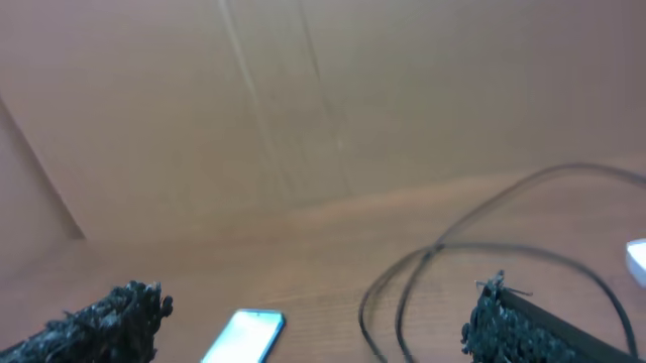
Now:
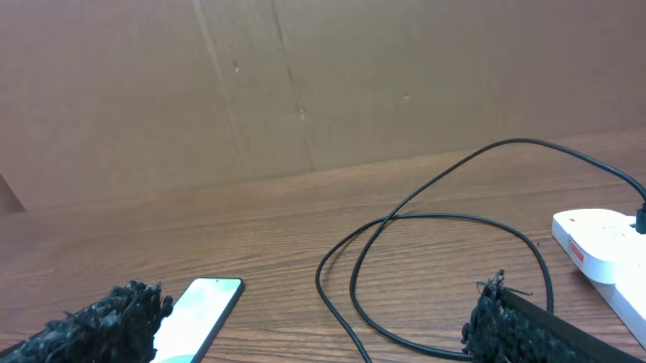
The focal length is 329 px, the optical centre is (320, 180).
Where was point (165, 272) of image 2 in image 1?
[207, 306]
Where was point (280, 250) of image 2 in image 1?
[321, 283]
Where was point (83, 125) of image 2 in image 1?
[135, 160]
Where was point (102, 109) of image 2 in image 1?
[151, 144]
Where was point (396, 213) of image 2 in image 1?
[442, 241]
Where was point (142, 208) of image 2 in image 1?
[187, 237]
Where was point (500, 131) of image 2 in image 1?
[552, 151]
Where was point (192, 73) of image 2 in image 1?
[232, 107]
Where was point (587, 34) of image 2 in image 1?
out of view
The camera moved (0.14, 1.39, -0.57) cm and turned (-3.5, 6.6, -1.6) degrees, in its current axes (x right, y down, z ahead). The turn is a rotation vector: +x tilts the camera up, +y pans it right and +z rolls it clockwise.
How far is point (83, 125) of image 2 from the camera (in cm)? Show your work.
Same point in image 1: (135, 160)
Lens distortion: small
Without the rotation = (135, 160) rotated by (3.5, -6.6, 1.6) degrees = (81, 131)
Shift in y = 131 - 125 = 6 px, too small to triangulate
Depth: about 72.2 cm
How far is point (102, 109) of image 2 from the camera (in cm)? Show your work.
Same point in image 1: (151, 144)
Lens distortion: small
Without the rotation = (151, 144) rotated by (3.5, -6.6, 1.6) degrees = (99, 115)
Shift in y = 115 - 109 = 6 px, too small to triangulate
Depth: about 69.6 cm
